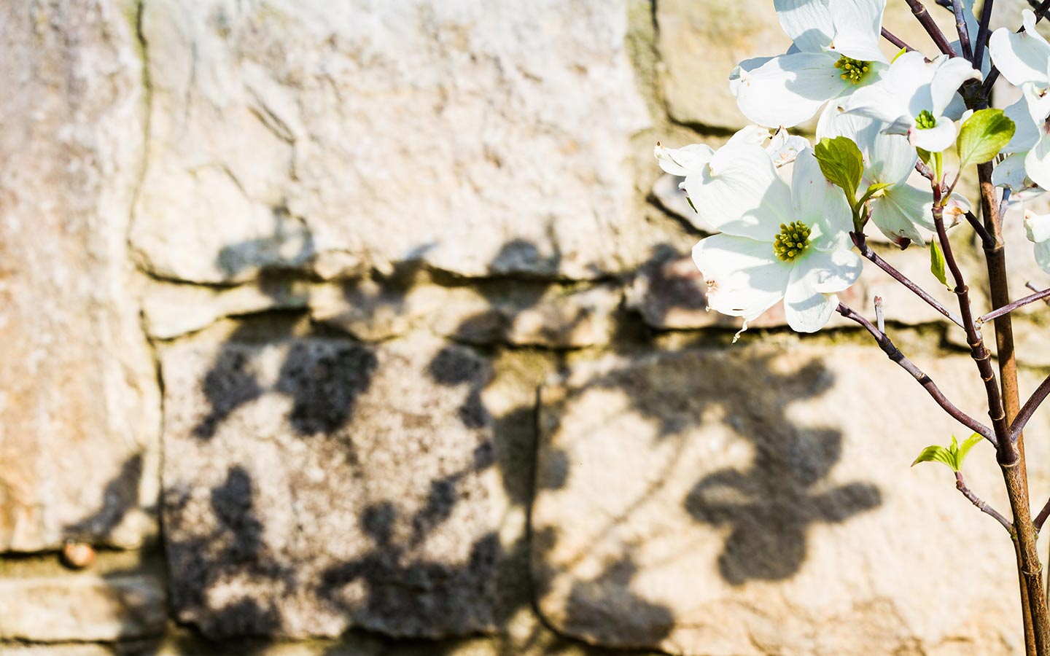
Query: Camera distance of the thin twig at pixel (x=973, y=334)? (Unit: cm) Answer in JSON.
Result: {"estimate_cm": 45.4}
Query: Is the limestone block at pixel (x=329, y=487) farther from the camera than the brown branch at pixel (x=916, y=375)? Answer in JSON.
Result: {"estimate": true}
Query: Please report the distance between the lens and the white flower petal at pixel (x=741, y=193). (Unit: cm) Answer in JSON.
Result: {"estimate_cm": 49.0}
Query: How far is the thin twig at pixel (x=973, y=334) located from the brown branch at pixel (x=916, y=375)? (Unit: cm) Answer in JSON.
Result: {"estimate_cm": 3.3}
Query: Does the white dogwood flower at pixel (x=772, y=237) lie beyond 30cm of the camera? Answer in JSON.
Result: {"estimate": true}
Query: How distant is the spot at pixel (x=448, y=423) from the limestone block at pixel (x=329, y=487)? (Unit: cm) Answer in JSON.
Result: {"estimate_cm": 10.4}
